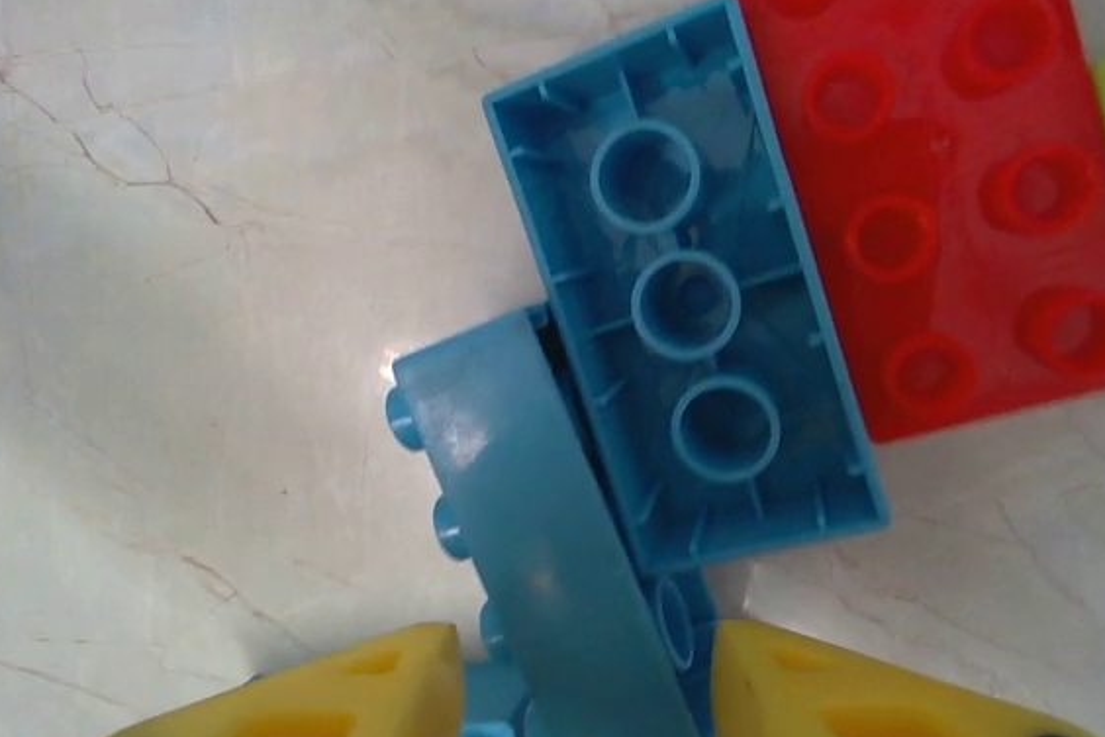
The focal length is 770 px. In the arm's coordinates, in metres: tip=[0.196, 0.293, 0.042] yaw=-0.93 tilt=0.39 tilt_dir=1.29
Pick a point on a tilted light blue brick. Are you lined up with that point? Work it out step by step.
Tilted light blue brick: at (543, 565)
Where the gripper would land: (586, 658)
Gap right in the picture ≈ -0.005 m
Gap up in the picture ≈ 0.011 m
Picture right, in the arm's axes = (cos(yaw), sin(yaw)) = (cos(-0.93), sin(-0.93)) = (0.598, -0.802)
Picture up, in the arm's axes = (-sin(yaw), cos(yaw)) = (0.802, 0.598)
Move = gap right × picture right + gap up × picture up = -0.005 × (0.598, -0.802) + 0.011 × (0.802, 0.598) = (0.006, 0.011) m
New position = tip + move = (0.196, 0.293) + (0.006, 0.011) = (0.202, 0.304) m
Distance to move = √(0.006² + 0.011²) = 0.013 m
Lined up (within 0.02 m)? 0.013 < 0.02, so yes
